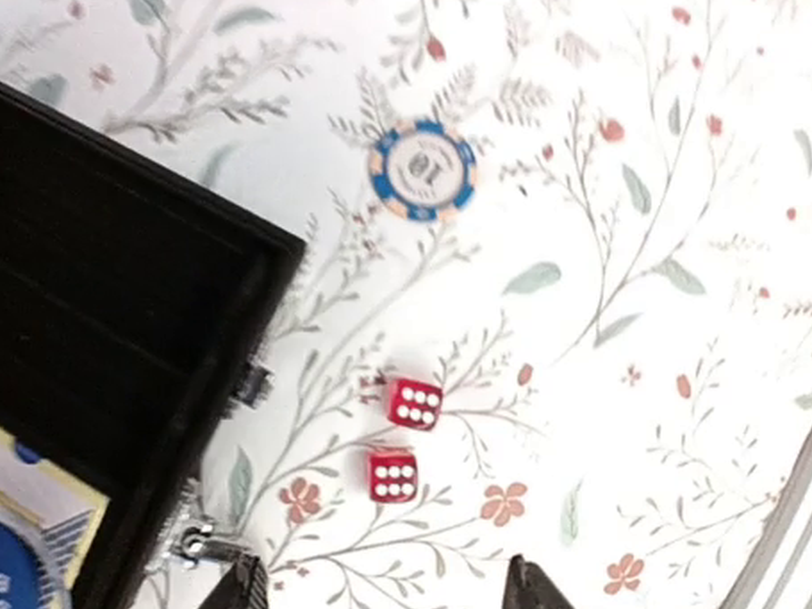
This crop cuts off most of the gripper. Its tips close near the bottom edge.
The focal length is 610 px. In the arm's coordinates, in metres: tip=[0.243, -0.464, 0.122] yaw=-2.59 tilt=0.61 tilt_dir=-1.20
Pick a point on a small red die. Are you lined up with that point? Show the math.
Small red die: at (391, 465)
Where the gripper would land if it went straight down: (348, 478)
Gap right in the image ≈ 0.014 m
Gap up in the image ≈ 0.007 m
Image right, in the arm's axes = (cos(yaw), sin(yaw)) = (cos(-2.59), sin(-2.59)) = (-0.852, -0.524)
Image up, in the arm's axes = (-sin(yaw), cos(yaw)) = (0.524, -0.852)
Move = gap right · image right + gap up · image up = 0.014 · (-0.852, -0.524) + 0.007 · (0.524, -0.852) = (-0.008, -0.013) m
Goal = tip + move = (0.243, -0.464) + (-0.008, -0.013) = (0.235, -0.477) m
Distance to move = √((-0.008)² + (-0.013)²) = 0.015 m
Lined up (within 0.02 m)? 0.015 < 0.02, so yes
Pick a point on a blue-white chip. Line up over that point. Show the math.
Blue-white chip: at (422, 166)
Where the gripper would land if it went straight down: (348, 478)
Gap right in the image ≈ 0.026 m
Gap up in the image ≈ 0.112 m
Image right, in the arm's axes = (cos(yaw), sin(yaw)) = (cos(-2.59), sin(-2.59)) = (-0.852, -0.524)
Image up, in the arm's axes = (-sin(yaw), cos(yaw)) = (0.524, -0.852)
Move = gap right · image right + gap up · image up = 0.026 · (-0.852, -0.524) + 0.112 · (0.524, -0.852) = (0.037, -0.109) m
Goal = tip + move = (0.243, -0.464) + (0.037, -0.109) = (0.280, -0.573) m
Distance to move = √(0.037² + (-0.109)²) = 0.115 m
Lined up before moving (within 0.02 m)? 0.115 ≥ 0.02, so no
